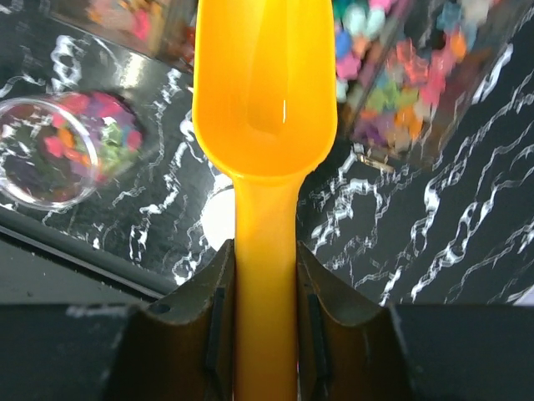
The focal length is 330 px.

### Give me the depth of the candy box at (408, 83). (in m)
0.291 m

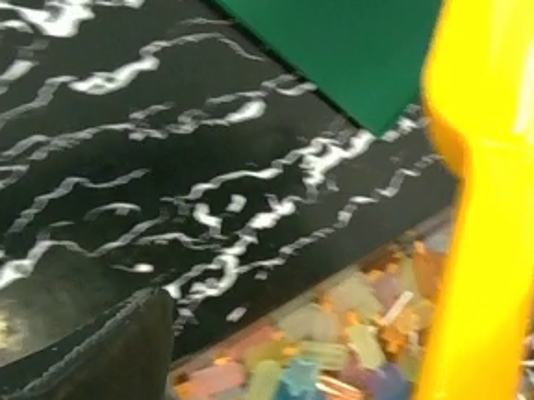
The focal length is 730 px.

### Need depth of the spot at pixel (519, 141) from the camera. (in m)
0.192 m

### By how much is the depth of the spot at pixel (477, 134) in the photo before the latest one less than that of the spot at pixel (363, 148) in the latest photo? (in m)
0.159 m

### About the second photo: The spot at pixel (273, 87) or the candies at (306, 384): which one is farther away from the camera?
the spot at pixel (273, 87)

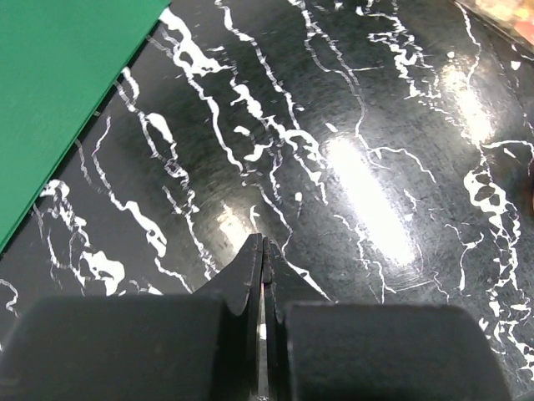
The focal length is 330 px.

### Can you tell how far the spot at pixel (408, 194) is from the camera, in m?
0.259 m

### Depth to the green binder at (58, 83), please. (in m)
0.245 m

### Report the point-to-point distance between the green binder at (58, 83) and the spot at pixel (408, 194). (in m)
0.285 m

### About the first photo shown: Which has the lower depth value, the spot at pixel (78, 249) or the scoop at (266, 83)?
the scoop at (266, 83)

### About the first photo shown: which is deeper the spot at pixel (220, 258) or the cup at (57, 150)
the cup at (57, 150)

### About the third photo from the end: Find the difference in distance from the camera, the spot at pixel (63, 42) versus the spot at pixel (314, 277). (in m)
0.200 m

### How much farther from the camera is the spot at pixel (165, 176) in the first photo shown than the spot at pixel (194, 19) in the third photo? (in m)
0.105 m

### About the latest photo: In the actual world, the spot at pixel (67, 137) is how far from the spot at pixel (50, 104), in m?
0.027 m

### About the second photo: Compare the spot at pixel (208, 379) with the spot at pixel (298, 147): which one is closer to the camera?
the spot at pixel (208, 379)

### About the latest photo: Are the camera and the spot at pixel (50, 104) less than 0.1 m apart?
nope

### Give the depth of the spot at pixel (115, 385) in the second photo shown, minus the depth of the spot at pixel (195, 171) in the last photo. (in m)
-0.136 m

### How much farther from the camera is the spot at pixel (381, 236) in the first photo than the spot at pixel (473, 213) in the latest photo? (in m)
0.109 m

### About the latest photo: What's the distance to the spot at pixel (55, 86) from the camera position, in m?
0.245 m

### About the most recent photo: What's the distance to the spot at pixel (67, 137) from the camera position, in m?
0.253 m

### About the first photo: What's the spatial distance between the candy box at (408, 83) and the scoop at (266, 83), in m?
0.199 m

